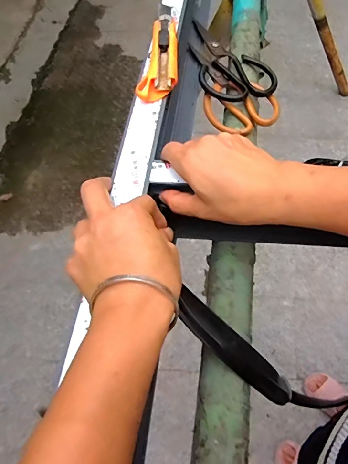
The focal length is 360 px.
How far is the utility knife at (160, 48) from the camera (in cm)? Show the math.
Edge pixels: (170, 7), (143, 102)
Actual span across the view ≈ 12.3 cm
Span in pixels = √((170 − 143)² + (102 − 7)²) = 99 px
Distance from the camera = focal length × actual span ÷ span in pixels = 360 × 12.3 ÷ 99 = 44.7 cm
